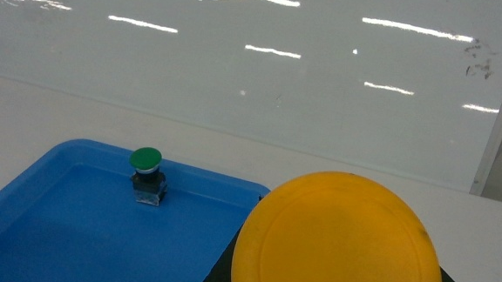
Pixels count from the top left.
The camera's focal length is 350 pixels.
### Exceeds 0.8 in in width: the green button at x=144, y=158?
yes

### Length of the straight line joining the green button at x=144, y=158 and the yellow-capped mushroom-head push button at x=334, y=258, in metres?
approx. 0.406 m

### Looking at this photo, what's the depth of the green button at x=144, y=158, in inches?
approx. 16.9 in

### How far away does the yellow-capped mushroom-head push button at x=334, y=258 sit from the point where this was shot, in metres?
approx. 0.067 m

